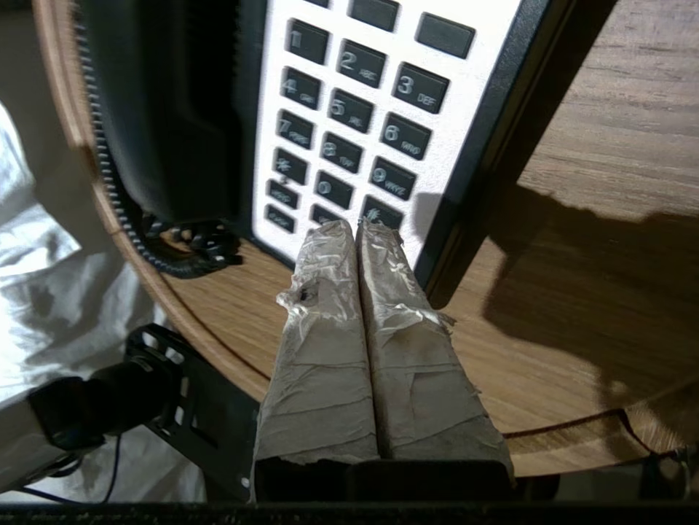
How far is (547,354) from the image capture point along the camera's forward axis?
7.04 inches

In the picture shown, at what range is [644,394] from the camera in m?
0.165

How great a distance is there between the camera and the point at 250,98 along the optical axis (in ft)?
0.526

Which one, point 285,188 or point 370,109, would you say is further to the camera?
point 285,188

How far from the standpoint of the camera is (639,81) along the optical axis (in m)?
0.131

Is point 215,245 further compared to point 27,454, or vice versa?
point 27,454

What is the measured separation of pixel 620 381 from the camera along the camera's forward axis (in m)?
0.168

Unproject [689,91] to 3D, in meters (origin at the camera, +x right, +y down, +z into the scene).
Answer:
(0.087, -0.044, 0.127)

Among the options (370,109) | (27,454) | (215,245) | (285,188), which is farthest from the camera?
(27,454)

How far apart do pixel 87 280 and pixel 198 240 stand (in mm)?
547

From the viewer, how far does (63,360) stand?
2.138 feet

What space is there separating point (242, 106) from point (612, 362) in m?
0.158

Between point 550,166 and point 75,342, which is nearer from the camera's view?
point 550,166

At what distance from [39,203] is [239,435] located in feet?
1.245

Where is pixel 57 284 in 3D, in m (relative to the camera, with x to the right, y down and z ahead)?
(-0.413, 0.030, 0.627)

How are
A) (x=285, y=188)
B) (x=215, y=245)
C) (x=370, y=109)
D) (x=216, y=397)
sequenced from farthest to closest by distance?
1. (x=216, y=397)
2. (x=215, y=245)
3. (x=285, y=188)
4. (x=370, y=109)

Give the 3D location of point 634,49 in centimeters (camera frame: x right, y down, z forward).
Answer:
(7.5, -5.7, 12.9)

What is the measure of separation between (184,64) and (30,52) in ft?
1.707

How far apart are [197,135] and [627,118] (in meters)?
0.134

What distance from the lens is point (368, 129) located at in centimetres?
14.3

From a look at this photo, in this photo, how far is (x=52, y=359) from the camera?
63.8cm

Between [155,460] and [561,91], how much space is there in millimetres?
952

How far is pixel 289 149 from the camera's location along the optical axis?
16.3cm
